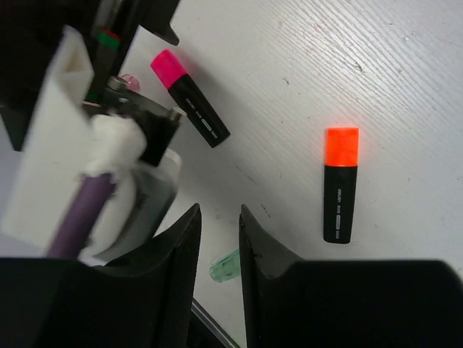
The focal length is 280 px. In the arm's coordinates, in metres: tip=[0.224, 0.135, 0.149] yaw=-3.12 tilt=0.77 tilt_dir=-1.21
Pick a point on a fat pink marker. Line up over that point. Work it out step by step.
Fat pink marker: at (181, 86)
Spot straight below the gripper: (269, 172)
Gap right in the image ≈ -0.084 m
Gap up in the image ≈ 0.083 m
Image right, in the arm's axes = (cos(yaw), sin(yaw)) = (cos(-3.12), sin(-3.12)) = (-1.000, -0.022)
Image up, in the arm's axes = (-sin(yaw), cos(yaw)) = (0.022, -1.000)
Move = gap right · image right + gap up · image up = -0.084 · (-1.000, -0.022) + 0.083 · (0.022, -1.000) = (0.086, -0.081) m
New position = tip + move = (0.224, 0.135) + (0.086, -0.081) = (0.310, 0.054) m
Length of the move = √(0.086² + (-0.081)²) = 0.118 m
Lined up to begin with (within 0.02 m)? 0.118 ≥ 0.02, so no
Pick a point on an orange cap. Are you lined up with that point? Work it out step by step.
Orange cap: at (341, 139)
Spot straight below the gripper: (269, 172)
Gap right in the image ≈ 0.064 m
Gap up in the image ≈ 0.034 m
Image right, in the arm's axes = (cos(yaw), sin(yaw)) = (cos(-3.12), sin(-3.12)) = (-1.000, -0.022)
Image up, in the arm's axes = (-sin(yaw), cos(yaw)) = (0.022, -1.000)
Move = gap right · image right + gap up · image up = 0.064 · (-1.000, -0.022) + 0.034 · (0.022, -1.000) = (-0.063, -0.035) m
New position = tip + move = (0.224, 0.135) + (-0.063, -0.035) = (0.161, 0.100) m
Length of the move = √((-0.063)² + (-0.035)²) = 0.072 m
Lined up (within 0.02 m)? 0.072 ≥ 0.02, so no
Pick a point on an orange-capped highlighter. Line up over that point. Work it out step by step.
Orange-capped highlighter: at (341, 157)
Spot straight below the gripper: (269, 172)
Gap right in the image ≈ 0.064 m
Gap up in the image ≈ 0.019 m
Image right, in the arm's axes = (cos(yaw), sin(yaw)) = (cos(-3.12), sin(-3.12)) = (-1.000, -0.022)
Image up, in the arm's axes = (-sin(yaw), cos(yaw)) = (0.022, -1.000)
Move = gap right · image right + gap up · image up = 0.064 · (-1.000, -0.022) + 0.019 · (0.022, -1.000) = (-0.064, -0.020) m
New position = tip + move = (0.224, 0.135) + (-0.064, -0.020) = (0.160, 0.115) m
Length of the move = √((-0.064)² + (-0.020)²) = 0.067 m
Lined up to begin with (within 0.02 m)? 0.067 ≥ 0.02, so no
